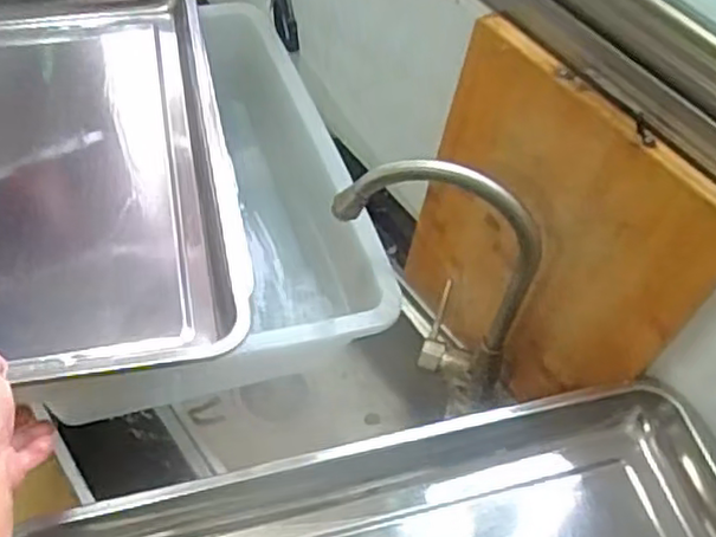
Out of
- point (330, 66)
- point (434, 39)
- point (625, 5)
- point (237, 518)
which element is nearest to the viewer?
point (625, 5)

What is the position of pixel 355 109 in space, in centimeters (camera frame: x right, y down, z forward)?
(-0.4, -18.1, 89.6)

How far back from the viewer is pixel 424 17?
72.0 centimetres

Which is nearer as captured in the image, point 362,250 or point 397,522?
point 397,522

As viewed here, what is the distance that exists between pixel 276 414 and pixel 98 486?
300 millimetres

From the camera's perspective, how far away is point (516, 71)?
63.8 cm

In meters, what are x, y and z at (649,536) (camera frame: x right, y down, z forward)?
(0.239, 0.221, 0.668)

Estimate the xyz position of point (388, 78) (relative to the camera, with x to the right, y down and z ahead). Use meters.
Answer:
(0.030, -0.196, 0.814)

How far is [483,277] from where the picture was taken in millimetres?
831

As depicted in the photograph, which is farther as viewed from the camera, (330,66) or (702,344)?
(330,66)

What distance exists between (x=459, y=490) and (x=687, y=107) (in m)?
0.352

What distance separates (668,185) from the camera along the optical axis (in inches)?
22.70

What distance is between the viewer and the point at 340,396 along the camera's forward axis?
103.4 cm

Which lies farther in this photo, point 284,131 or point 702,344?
point 284,131

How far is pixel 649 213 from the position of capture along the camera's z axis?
1.990ft

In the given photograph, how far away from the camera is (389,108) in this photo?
0.840 m

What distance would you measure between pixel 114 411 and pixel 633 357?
0.513 meters

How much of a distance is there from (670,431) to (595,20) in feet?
1.132

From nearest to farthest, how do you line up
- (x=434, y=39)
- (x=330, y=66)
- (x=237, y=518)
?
(x=237, y=518)
(x=434, y=39)
(x=330, y=66)

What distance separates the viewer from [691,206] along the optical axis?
573 mm

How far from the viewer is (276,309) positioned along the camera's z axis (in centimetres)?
89.8

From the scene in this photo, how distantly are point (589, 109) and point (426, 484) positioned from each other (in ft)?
1.086

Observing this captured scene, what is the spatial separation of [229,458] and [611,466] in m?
0.499
